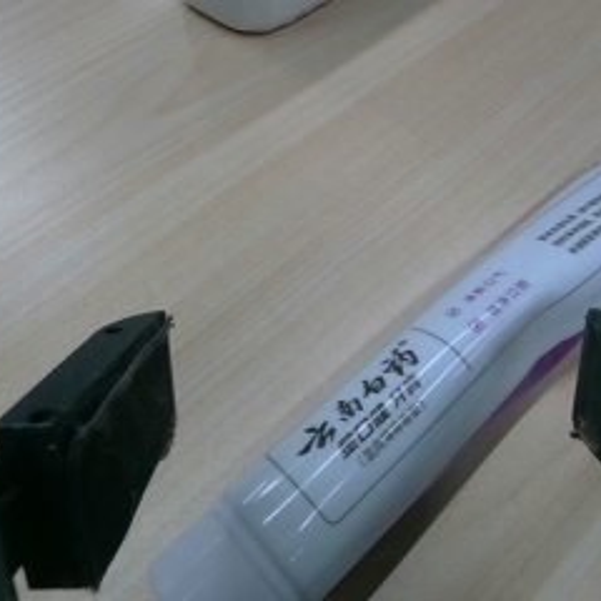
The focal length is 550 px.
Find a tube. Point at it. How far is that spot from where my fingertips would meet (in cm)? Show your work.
Where the fingertips would meet: pixel (379, 336), depth ≈ 11.4 cm
Tube: pixel (454, 376), depth ≈ 11.9 cm
Ahead = object depth - fingertip depth = 11.9 - 11.4 = 0.5 cm
Right of the fingertips ≈ 1.7 cm
Down from the fingertips ≈ 0.9 cm
Straight-line distance = sqrt(ahead^2 + right^2 + down^2) = sqrt(0.5^2 + 1.7^2 + 0.9^2) = 2.0 cm
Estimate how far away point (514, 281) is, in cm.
13.1
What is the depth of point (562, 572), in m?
0.12
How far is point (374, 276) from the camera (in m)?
0.17
